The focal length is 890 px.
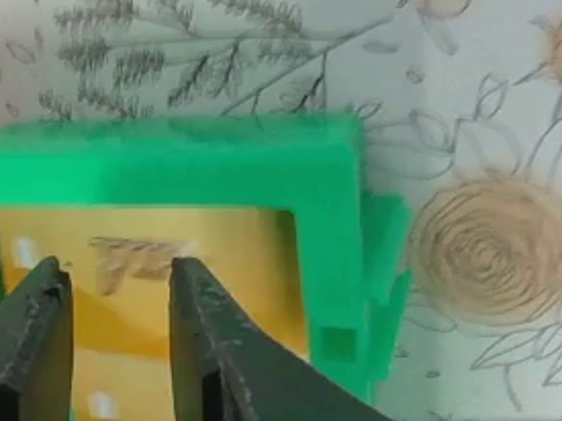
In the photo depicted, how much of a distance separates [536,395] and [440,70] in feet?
0.285

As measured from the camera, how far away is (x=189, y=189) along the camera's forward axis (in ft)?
0.521

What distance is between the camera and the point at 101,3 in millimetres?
234

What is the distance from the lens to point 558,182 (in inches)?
8.78

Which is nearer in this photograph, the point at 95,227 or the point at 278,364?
the point at 278,364

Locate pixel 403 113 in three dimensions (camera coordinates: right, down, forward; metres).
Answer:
(0.029, -0.024, 0.226)

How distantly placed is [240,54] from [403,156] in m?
0.049

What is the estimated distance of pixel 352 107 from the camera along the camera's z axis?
0.748ft

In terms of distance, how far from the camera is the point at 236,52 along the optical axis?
230 mm

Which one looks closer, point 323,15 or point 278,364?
point 278,364

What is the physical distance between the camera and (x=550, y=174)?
223mm

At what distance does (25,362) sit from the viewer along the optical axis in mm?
95

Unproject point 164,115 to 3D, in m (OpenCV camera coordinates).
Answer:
(-0.032, -0.026, 0.240)

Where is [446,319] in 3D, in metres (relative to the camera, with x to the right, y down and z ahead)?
(0.041, 0.028, 0.240)

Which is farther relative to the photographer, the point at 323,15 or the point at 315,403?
the point at 323,15

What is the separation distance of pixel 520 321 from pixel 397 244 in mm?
42

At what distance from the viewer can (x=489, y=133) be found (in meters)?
0.223

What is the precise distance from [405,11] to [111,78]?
8.0 centimetres

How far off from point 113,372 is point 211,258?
0.061 m

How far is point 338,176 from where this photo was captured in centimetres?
15.3

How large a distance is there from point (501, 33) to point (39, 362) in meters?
0.151
